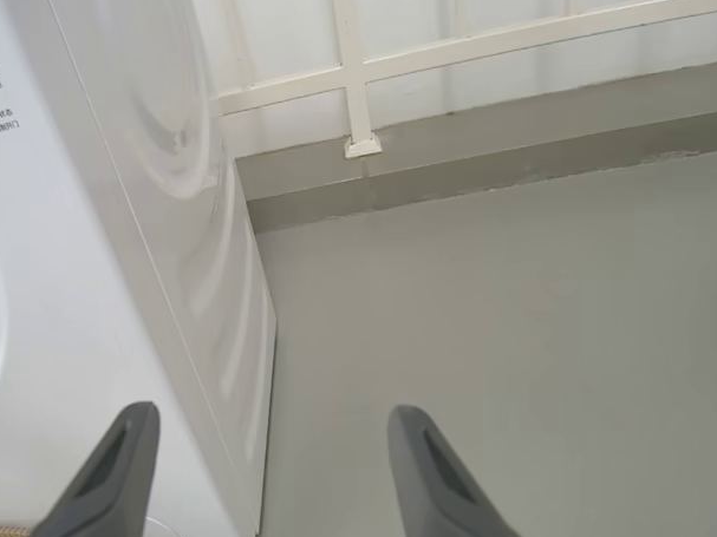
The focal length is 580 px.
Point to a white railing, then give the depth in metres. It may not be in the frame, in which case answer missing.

567,33, 1.08 m

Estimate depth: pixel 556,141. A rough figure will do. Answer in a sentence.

From the lens, pixel 556,141 is about 1.08 m away.

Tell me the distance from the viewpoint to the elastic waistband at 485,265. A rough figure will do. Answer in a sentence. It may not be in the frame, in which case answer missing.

missing

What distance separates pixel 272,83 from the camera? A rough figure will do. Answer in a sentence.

The estimated depth of pixel 272,83 from the camera is 1.07 m.

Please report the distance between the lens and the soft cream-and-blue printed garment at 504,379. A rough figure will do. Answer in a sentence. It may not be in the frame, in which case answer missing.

missing

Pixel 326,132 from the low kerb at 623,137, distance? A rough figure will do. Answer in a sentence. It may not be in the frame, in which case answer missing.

The Euclidean distance from pixel 326,132 to the low kerb at 623,137 measures 0.51 m.

